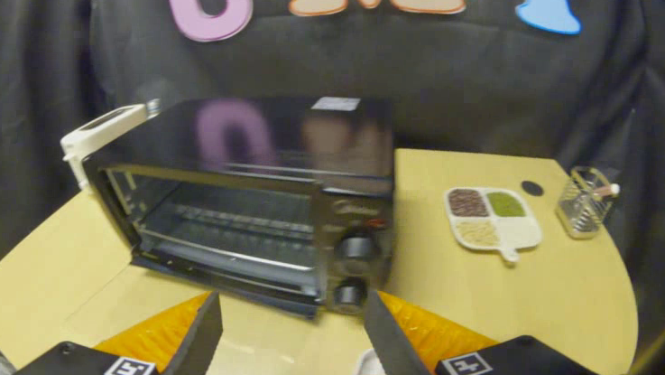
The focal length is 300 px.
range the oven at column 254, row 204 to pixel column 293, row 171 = 208 mm
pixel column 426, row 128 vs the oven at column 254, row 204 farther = pixel column 426, row 128
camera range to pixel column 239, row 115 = 316 mm
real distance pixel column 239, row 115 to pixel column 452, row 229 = 337 mm
